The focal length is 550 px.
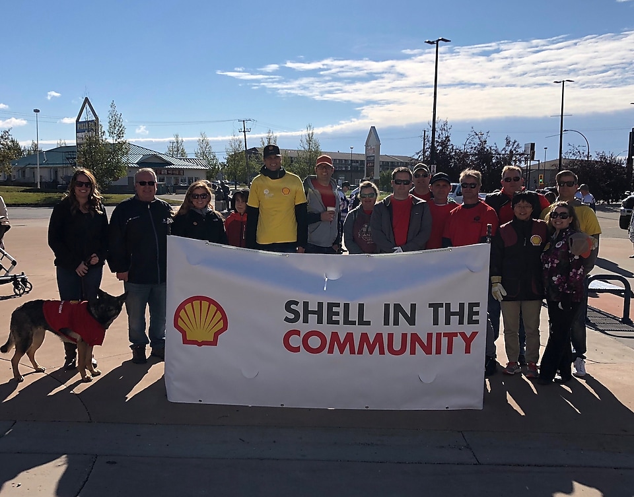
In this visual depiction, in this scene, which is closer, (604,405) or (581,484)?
(581,484)

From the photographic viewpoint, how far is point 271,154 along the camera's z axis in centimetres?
552

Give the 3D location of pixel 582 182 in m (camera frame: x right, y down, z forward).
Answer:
(20.59, -5.13, 42.84)

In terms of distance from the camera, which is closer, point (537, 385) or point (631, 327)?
point (537, 385)

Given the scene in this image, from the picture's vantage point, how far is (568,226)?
15.5 ft

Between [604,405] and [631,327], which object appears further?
[631,327]

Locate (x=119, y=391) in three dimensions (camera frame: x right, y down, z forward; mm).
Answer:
(-1668, 1208, 4652)

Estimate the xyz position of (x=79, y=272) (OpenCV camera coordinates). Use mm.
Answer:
(-2169, 217, 5039)

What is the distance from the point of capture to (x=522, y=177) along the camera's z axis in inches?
220

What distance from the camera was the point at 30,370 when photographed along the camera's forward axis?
5.08 metres

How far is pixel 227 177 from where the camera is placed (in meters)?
67.2

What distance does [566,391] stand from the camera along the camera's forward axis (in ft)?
15.6

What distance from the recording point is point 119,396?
4.56 meters

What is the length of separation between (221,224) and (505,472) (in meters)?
3.41

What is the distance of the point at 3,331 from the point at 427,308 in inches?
191

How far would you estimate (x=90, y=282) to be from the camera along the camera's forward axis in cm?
519

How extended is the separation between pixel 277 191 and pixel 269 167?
0.82ft

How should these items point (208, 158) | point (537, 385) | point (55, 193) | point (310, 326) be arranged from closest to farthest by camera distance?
point (310, 326) < point (537, 385) < point (55, 193) < point (208, 158)

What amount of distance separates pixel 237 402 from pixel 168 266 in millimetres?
1167

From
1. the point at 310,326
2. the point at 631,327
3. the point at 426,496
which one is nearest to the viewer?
the point at 426,496

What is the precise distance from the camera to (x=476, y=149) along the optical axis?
35625mm

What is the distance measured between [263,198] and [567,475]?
139 inches

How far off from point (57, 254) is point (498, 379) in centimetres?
419
